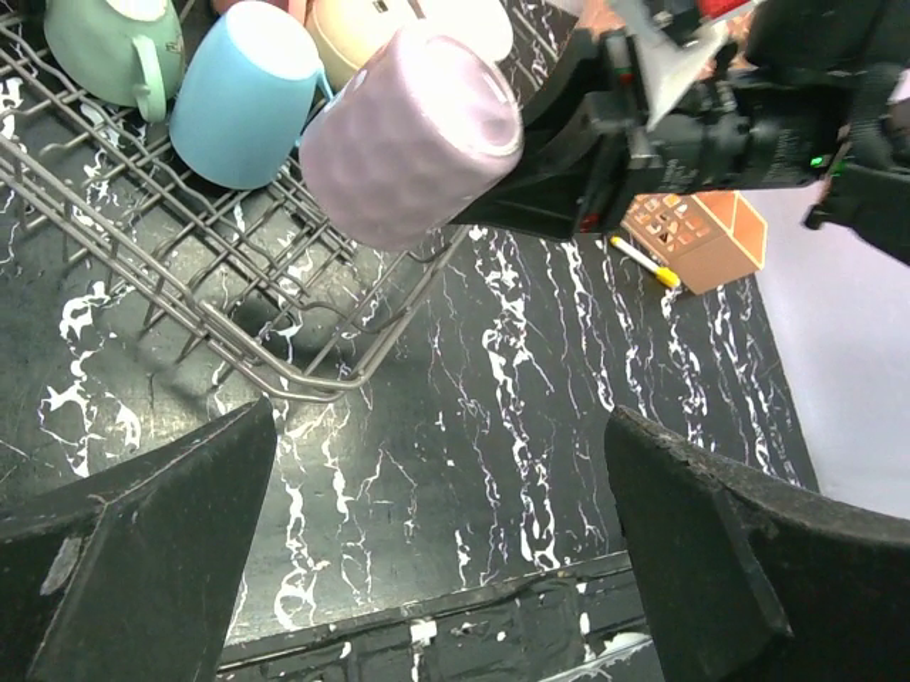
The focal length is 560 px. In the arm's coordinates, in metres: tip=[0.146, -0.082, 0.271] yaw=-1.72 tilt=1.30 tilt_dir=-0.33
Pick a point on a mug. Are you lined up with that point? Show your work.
Mug: at (421, 134)
Going straight down, the gripper lands at: (220, 500)
Offset right in the image ≈ 0.018 m
Offset up in the image ≈ 0.139 m
Image right, in the arm's axes = (cos(yaw), sin(yaw)) = (cos(-1.72), sin(-1.72)) = (-0.149, -0.989)
Image up, in the arm's axes = (-sin(yaw), cos(yaw)) = (0.989, -0.149)
Move = offset right · image right + offset up · image up = 0.018 · (-0.149, -0.989) + 0.139 · (0.989, -0.149) = (0.135, -0.039) m
Target = tip + move = (0.146, -0.082) + (0.135, -0.039) = (0.281, -0.121) m
Distance to move = √(0.135² + (-0.039)²) = 0.141 m
Lined up (within 0.02 m)? 0.141 ≥ 0.02, so no
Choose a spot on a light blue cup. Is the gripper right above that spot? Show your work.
Light blue cup: at (258, 71)
Going straight down, the gripper lands at: (220, 500)
Offset right in the image ≈ -0.039 m (measured in the arm's xy plane; from this camera angle, the point appears right of the landing spot)
Offset up in the image ≈ 0.235 m
Image right, in the arm's axes = (cos(yaw), sin(yaw)) = (cos(-1.72), sin(-1.72)) = (-0.149, -0.989)
Image up, in the arm's axes = (-sin(yaw), cos(yaw)) = (0.989, -0.149)
Move = offset right · image right + offset up · image up = -0.039 · (-0.149, -0.989) + 0.235 · (0.989, -0.149) = (0.238, 0.004) m
Target = tip + move = (0.146, -0.082) + (0.238, 0.004) = (0.384, -0.078) m
Distance to move = √(0.238² + 0.004²) = 0.238 m
Lined up (within 0.02 m)? 0.238 ≥ 0.02, so no
